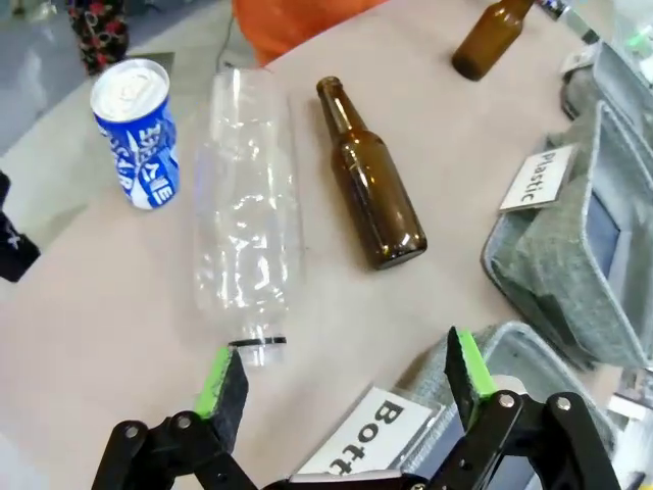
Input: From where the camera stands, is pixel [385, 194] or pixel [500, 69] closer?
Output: pixel [385, 194]
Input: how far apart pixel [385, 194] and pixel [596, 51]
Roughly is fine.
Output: 23 inches
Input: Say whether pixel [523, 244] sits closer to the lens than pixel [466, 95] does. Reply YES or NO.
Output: YES
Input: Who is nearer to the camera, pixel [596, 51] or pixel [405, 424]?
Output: pixel [405, 424]
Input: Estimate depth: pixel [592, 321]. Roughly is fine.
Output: 11 inches
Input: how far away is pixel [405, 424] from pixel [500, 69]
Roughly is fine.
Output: 20 inches
